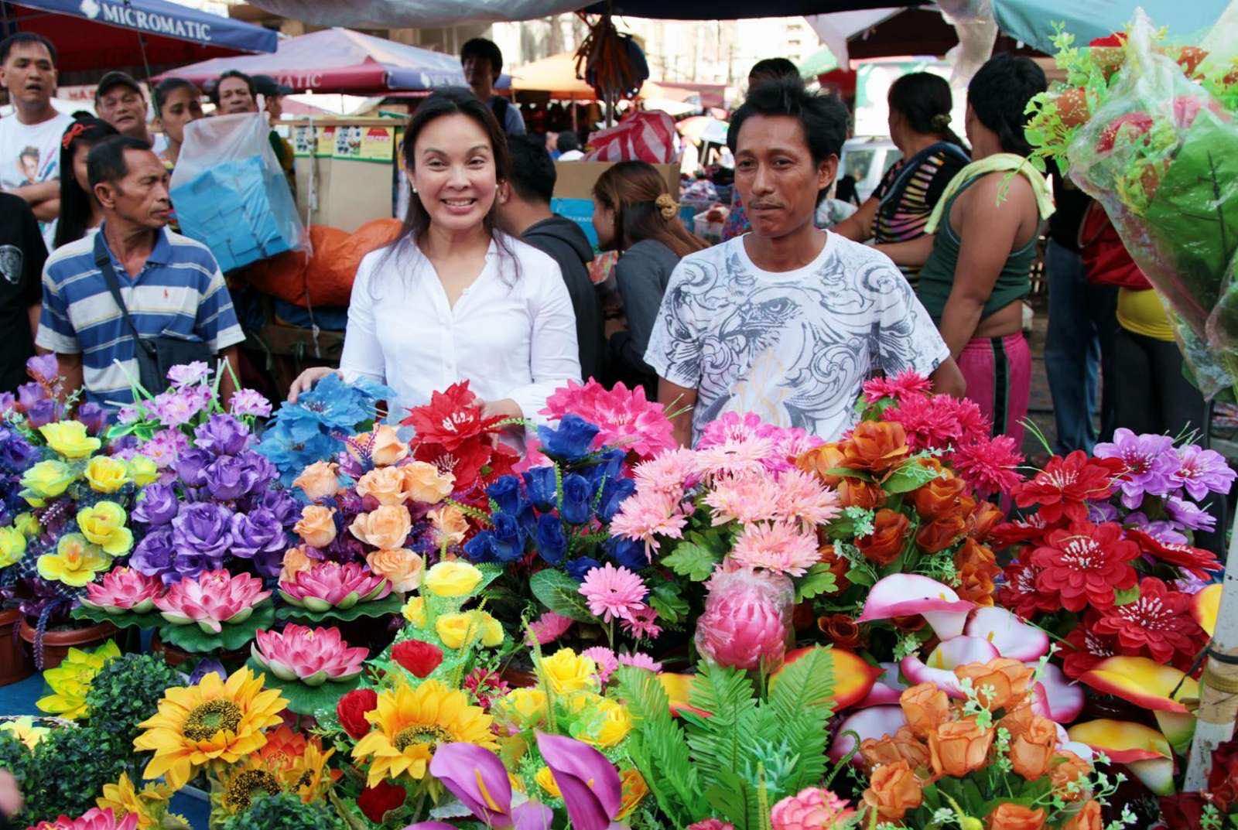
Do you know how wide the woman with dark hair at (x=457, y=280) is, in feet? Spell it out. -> one foot
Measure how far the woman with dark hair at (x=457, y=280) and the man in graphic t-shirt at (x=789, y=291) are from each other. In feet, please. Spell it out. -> two feet
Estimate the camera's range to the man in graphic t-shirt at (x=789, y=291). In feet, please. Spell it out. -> seven feet
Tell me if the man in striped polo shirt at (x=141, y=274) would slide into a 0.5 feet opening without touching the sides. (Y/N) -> N
